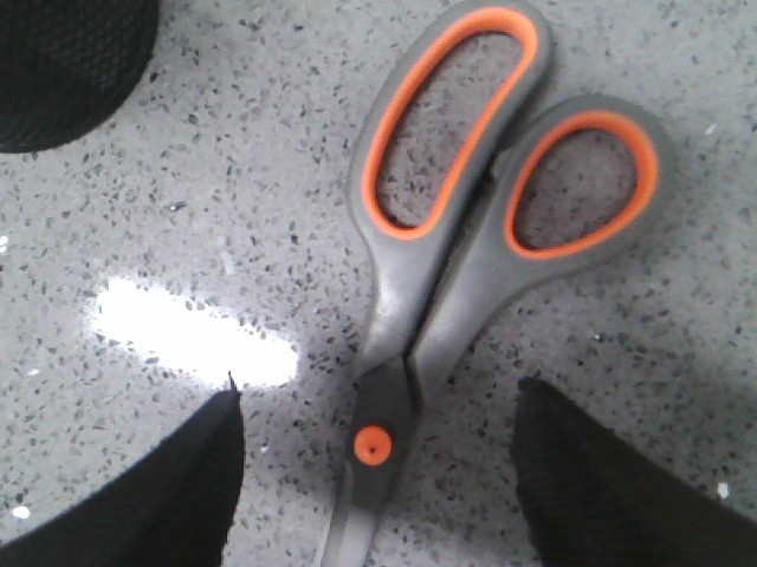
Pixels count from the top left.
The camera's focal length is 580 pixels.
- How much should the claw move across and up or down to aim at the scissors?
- 0.012 metres to the right; 0.007 metres up
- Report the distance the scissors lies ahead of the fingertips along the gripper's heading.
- 0.039 metres
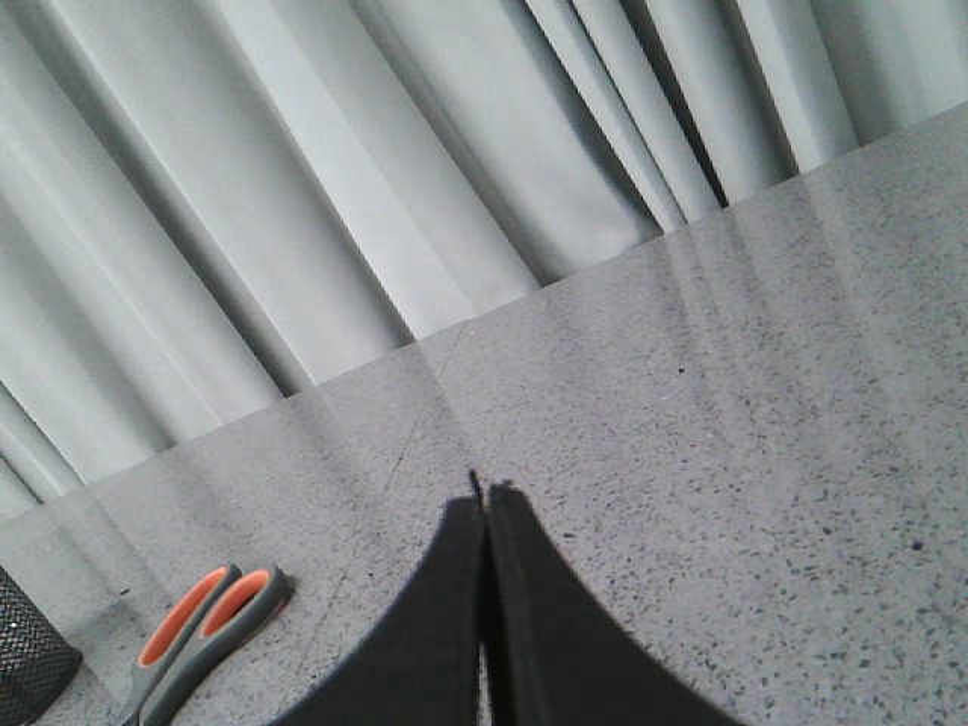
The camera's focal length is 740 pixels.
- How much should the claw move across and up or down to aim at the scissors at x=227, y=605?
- 0.130 metres to the left; 0.184 metres down
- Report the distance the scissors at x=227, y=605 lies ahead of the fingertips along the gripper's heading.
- 0.211 metres
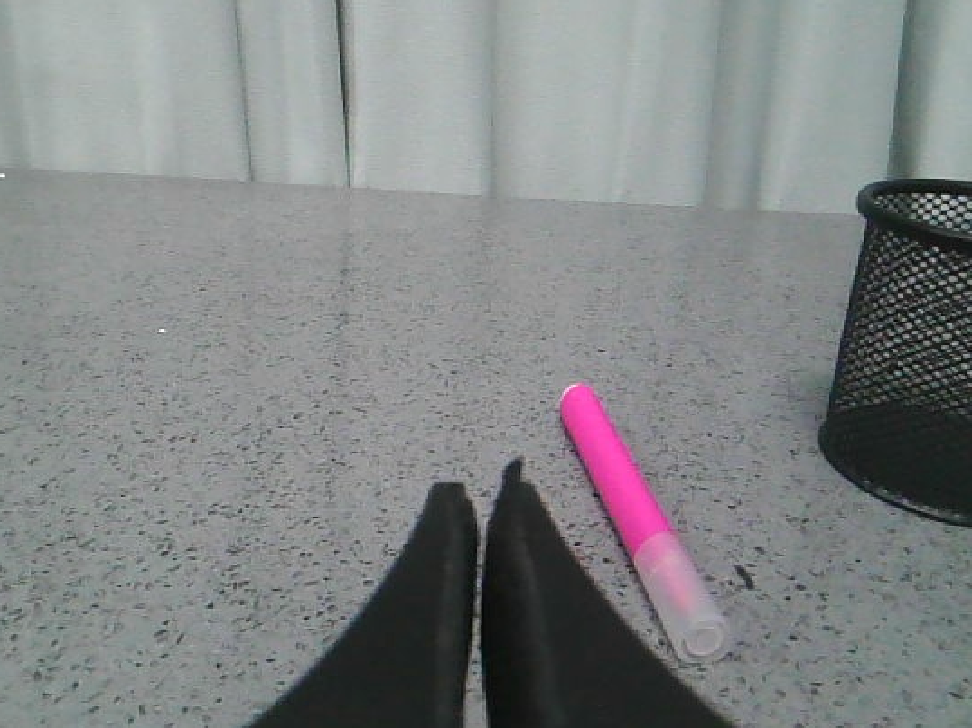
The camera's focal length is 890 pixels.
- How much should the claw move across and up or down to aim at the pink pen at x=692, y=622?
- 0.055 metres to the right; 0.088 metres down
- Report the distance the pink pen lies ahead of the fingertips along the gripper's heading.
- 0.088 metres
